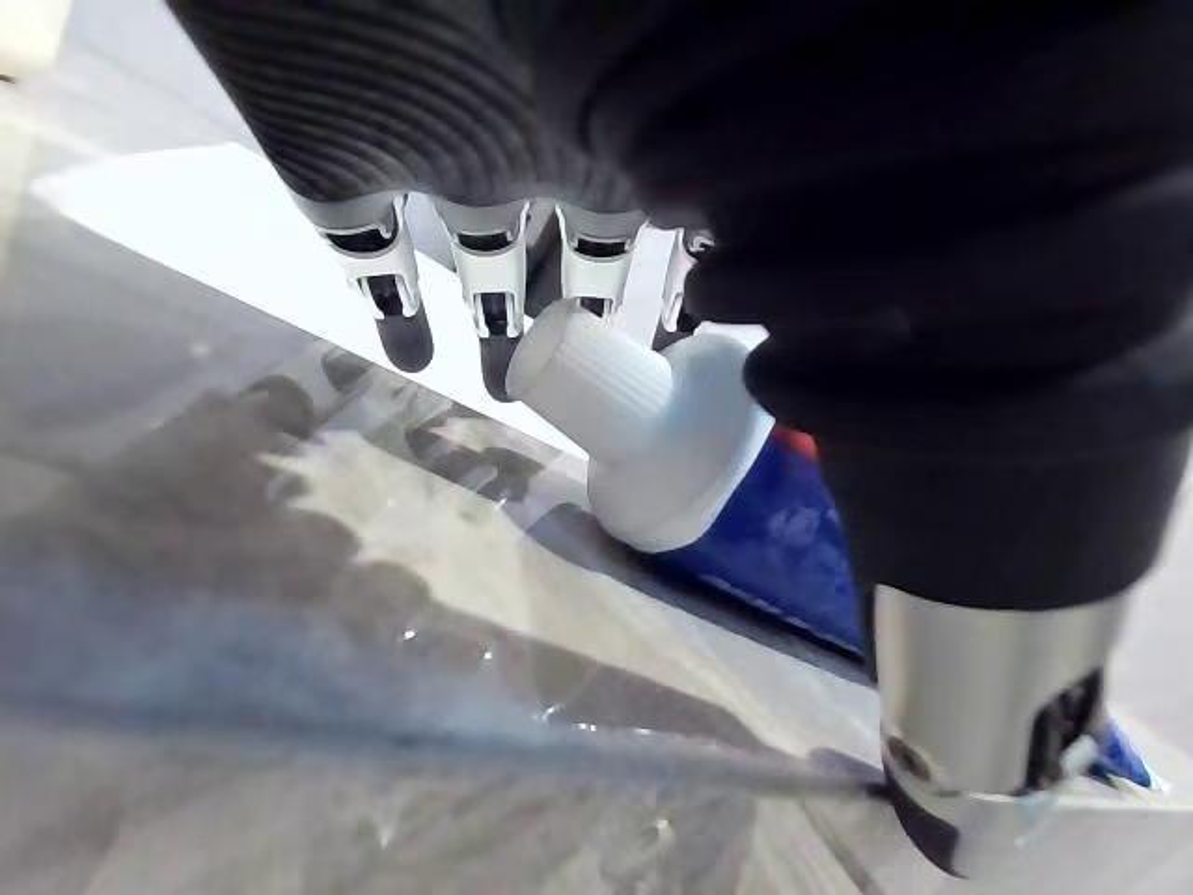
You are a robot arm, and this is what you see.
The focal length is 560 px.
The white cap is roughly 32 mm across.
